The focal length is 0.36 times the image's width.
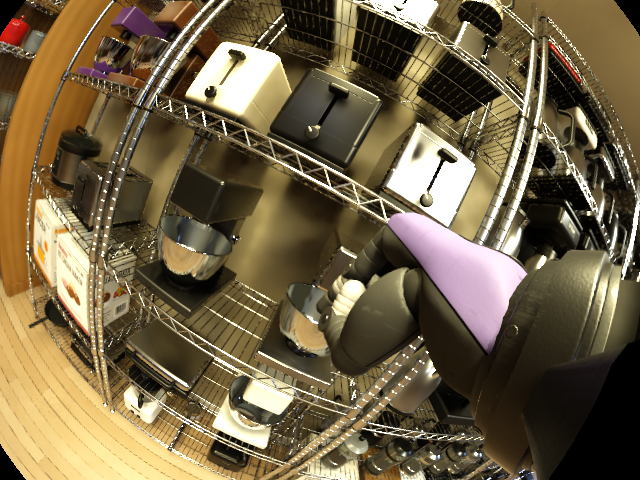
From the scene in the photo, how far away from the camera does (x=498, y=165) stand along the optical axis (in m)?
0.647

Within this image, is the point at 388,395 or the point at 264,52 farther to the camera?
the point at 388,395

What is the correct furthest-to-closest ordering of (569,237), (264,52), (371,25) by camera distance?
(569,237), (371,25), (264,52)

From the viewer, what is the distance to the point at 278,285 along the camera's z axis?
2.661 ft

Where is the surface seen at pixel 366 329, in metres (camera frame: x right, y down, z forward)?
(0.018, 0.034, 0.082)

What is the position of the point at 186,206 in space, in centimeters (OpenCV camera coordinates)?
(-27.3, -6.8, 40.9)

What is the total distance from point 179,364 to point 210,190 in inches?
23.65

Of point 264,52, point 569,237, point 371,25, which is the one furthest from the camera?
point 569,237

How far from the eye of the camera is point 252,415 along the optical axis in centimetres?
60.6

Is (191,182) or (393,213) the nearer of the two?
(191,182)

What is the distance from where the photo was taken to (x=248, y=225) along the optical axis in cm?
78.0

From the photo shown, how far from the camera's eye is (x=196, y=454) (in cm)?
65.2

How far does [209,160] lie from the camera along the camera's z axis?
2.452 ft

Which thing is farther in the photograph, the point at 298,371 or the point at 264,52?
the point at 298,371

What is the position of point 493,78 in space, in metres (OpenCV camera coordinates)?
(0.416, -0.387, 0.337)

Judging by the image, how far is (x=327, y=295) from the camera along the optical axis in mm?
160

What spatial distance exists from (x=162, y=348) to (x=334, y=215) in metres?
0.765

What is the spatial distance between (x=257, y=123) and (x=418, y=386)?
2.610ft

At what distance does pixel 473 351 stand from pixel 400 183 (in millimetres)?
385

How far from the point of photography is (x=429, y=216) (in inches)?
15.66

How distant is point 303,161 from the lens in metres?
0.456

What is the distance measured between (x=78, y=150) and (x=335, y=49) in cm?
105.9
